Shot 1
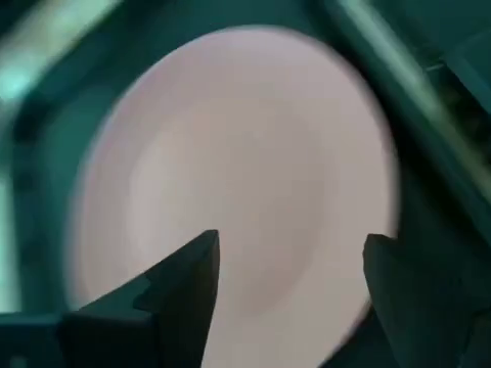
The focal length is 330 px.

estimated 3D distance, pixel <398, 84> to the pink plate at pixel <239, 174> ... 11.6 centimeters
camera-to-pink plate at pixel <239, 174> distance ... 23.6 centimeters
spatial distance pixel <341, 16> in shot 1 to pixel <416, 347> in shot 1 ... 20.4 centimeters
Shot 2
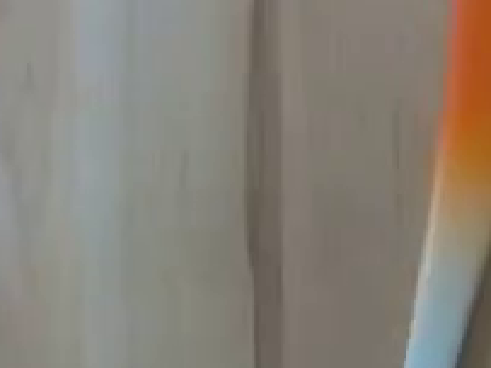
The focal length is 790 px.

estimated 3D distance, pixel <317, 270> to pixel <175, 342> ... 3.4 centimeters
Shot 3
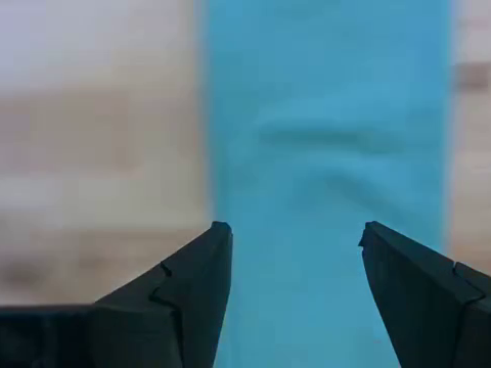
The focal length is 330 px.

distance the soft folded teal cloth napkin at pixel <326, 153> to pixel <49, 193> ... 15.1 centimeters
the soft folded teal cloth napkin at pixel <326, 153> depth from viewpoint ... 16.1 centimeters
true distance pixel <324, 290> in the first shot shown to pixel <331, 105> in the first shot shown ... 11.3 centimeters
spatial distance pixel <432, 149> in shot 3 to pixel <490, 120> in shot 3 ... 3.3 centimeters
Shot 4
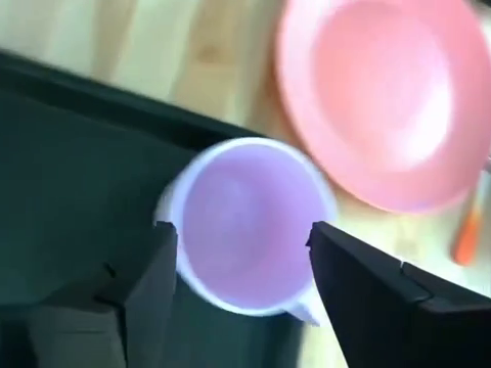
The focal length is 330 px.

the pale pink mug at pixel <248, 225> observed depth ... 23.6 centimeters
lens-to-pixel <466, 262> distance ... 33.4 centimeters
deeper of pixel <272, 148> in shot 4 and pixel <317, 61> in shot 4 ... pixel <317, 61> in shot 4
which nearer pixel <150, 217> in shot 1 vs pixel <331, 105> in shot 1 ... pixel <331, 105> in shot 1
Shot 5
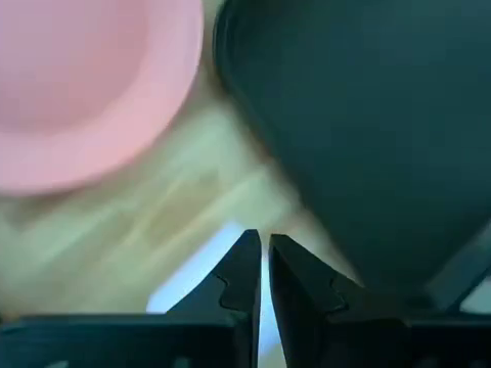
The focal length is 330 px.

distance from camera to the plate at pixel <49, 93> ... 23.3 centimeters
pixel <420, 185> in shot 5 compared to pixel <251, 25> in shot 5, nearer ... pixel <251, 25> in shot 5
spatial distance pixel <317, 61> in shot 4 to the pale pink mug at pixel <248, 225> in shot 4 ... 16.4 centimeters
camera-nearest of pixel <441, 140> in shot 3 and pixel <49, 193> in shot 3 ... pixel <441, 140> in shot 3
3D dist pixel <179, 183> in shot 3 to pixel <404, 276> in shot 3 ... 12.9 centimeters
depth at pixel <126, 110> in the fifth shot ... 25.0 centimeters
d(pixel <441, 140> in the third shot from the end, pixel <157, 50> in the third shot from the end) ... 15.1 centimeters
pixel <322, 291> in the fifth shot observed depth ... 6.7 centimeters
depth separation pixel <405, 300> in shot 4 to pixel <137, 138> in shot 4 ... 16.7 centimeters
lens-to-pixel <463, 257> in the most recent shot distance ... 34.6 centimeters
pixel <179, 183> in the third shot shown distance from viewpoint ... 18.1 centimeters
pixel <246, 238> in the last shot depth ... 10.0 centimeters
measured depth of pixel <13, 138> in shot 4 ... 20.3 centimeters
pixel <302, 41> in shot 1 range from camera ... 22.1 centimeters
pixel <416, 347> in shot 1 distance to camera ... 7.4 centimeters
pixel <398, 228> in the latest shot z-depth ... 32.7 centimeters
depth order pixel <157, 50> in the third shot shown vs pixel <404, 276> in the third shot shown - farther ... pixel <157, 50> in the third shot shown
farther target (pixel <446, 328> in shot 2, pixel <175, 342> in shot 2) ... pixel <175, 342> in shot 2
